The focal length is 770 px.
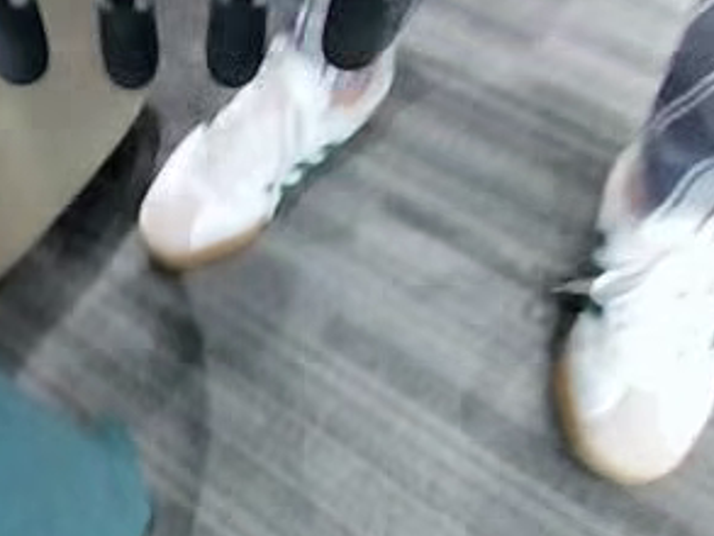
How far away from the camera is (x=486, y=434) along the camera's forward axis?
1.931 ft

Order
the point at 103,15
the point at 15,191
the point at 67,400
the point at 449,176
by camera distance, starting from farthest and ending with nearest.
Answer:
the point at 449,176 → the point at 67,400 → the point at 15,191 → the point at 103,15

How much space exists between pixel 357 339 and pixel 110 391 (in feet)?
0.625

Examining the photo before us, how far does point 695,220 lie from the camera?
0.540 meters

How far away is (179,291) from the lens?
59.9cm

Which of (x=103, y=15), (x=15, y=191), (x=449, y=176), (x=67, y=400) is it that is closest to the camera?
(x=103, y=15)

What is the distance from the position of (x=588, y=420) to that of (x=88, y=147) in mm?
396

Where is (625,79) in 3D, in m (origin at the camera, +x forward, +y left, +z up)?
(0.715, -0.224, 0.164)

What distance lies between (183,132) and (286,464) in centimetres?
28.8

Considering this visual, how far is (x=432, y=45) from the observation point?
0.712 meters

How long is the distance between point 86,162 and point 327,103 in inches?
7.73

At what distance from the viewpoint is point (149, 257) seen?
1.994 feet

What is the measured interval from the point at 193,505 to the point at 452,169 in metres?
0.337

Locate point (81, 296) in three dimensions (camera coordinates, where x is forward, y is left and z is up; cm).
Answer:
(58.9, 21.8, -2.4)

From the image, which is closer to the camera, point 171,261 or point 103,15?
point 103,15

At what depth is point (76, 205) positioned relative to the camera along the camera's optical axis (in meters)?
0.616

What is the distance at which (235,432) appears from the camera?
566 millimetres

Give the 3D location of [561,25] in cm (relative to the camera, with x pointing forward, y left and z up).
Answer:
(73.2, -17.9, 21.9)

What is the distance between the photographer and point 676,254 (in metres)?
0.557

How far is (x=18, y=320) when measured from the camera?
575 millimetres

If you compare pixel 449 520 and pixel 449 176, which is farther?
pixel 449 176

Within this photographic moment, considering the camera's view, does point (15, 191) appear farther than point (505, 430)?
No

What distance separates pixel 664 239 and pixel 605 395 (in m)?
0.109
